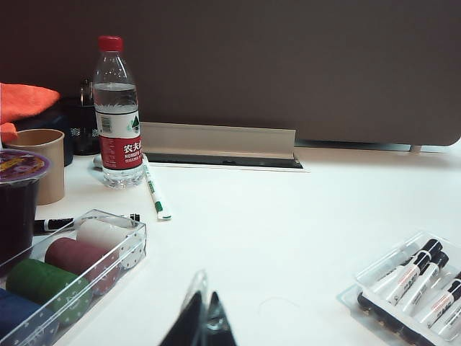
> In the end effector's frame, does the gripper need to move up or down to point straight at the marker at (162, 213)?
down
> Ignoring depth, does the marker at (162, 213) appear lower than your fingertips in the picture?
no
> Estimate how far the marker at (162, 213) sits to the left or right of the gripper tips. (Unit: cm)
9.7 centimetres to the left
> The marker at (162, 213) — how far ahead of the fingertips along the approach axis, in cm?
30.8 centimetres
